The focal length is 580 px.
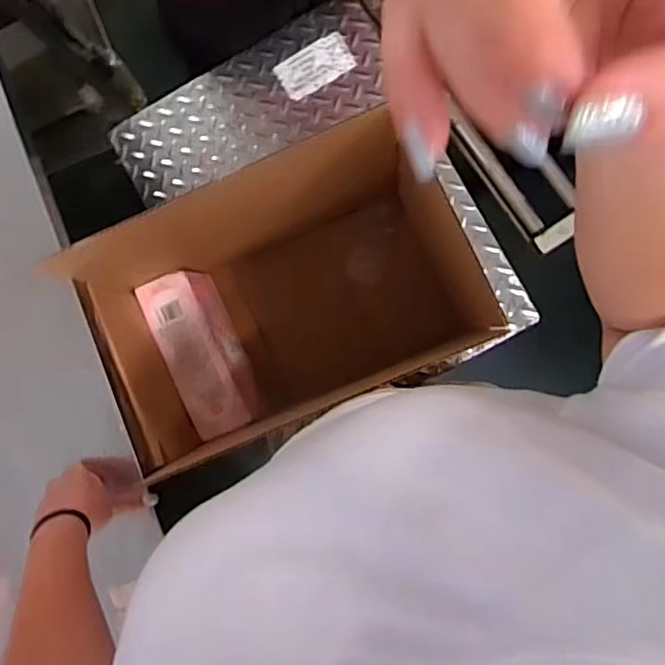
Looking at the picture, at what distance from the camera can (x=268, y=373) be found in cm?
100.6

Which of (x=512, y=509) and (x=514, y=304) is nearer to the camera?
(x=512, y=509)

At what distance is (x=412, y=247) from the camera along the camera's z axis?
96.2cm

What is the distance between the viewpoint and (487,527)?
26.6 cm

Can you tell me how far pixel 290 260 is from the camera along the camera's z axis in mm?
988

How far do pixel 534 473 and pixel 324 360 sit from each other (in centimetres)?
73.1

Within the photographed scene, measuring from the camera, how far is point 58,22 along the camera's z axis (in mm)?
1123

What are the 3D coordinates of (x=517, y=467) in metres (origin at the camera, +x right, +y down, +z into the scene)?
(0.088, 0.064, 0.276)

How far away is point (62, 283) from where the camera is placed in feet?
2.310

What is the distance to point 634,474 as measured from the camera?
0.788ft

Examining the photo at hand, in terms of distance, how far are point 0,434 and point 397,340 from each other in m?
0.588

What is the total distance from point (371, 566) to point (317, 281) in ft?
2.413

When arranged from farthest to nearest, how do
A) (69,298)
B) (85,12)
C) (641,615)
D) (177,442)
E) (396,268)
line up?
(85,12) > (396,268) > (177,442) > (69,298) > (641,615)

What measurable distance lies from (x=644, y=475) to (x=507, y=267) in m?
0.783

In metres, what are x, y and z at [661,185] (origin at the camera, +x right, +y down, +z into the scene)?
(0.135, -0.060, 0.239)

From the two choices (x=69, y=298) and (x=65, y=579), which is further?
(x=69, y=298)

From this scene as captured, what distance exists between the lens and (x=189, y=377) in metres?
0.876

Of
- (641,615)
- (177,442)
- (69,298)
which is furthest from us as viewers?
(177,442)

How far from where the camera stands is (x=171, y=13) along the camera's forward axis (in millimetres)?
972

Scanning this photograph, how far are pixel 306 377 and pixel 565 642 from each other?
785 millimetres

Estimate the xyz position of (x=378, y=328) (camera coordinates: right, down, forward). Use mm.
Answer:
(77, -6, 967)

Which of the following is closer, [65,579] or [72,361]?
[65,579]

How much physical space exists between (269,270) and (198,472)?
384 millimetres
